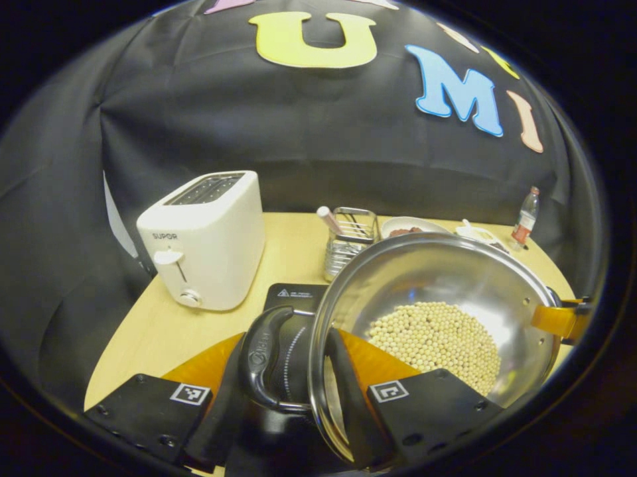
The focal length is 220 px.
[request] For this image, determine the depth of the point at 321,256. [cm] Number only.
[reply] 40.7
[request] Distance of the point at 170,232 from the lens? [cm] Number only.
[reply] 18.4
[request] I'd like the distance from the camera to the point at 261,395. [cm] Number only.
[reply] 7.2
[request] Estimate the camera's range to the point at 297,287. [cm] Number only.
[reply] 26.3
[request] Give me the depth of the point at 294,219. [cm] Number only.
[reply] 53.4
